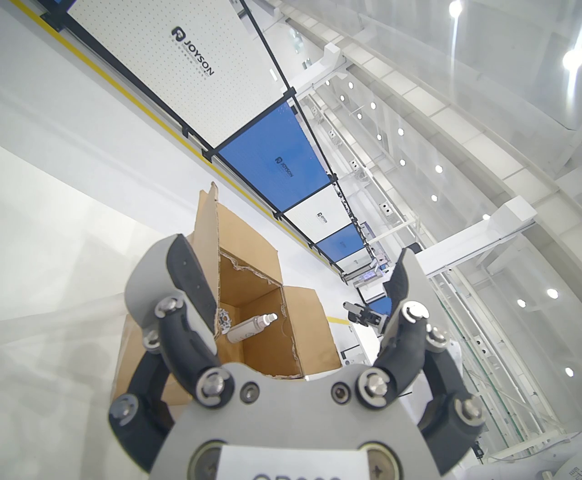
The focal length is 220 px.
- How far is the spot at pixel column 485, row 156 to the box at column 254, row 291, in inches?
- 264.2 inches
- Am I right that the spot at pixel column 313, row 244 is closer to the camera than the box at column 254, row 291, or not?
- no
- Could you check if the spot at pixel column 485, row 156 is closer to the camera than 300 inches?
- yes
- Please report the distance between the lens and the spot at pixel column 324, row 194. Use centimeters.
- 341.5 centimeters
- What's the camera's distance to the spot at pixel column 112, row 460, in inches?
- 10.1 inches
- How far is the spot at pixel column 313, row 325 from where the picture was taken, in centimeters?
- 61.3 centimeters
